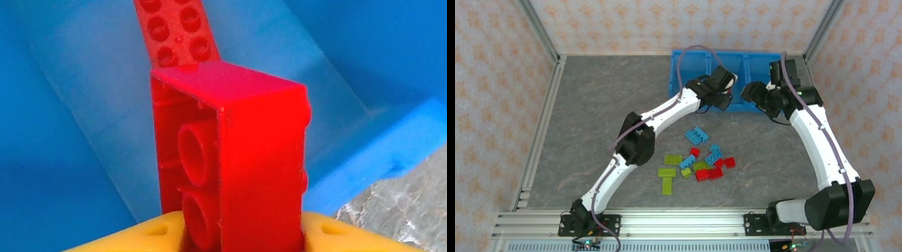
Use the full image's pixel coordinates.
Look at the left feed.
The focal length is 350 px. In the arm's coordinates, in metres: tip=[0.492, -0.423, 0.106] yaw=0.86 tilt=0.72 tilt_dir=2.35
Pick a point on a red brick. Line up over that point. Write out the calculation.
Red brick: pixel (230, 152)
Where the gripper would land: (243, 229)
Gap right in the picture ~ -0.004 m
Gap up in the picture ~ 0.015 m
Picture right, in the arm's axes = (cos(yaw), sin(yaw)) = (cos(0.86), sin(0.86)) = (0.652, 0.758)
Picture up, in the arm's axes = (-sin(yaw), cos(yaw)) = (-0.758, 0.652)
Move = gap right * picture right + gap up * picture up = -0.004 * (0.652, 0.758) + 0.015 * (-0.758, 0.652) = (-0.014, 0.007) m
New position = tip + move = (0.492, -0.423) + (-0.014, 0.007) = (0.478, -0.416) m
Distance to move = sqrt((-0.014)**2 + 0.007**2) = 0.016 m
Lined up already (within 0.02 m)? 0.016 < 0.02, so yes
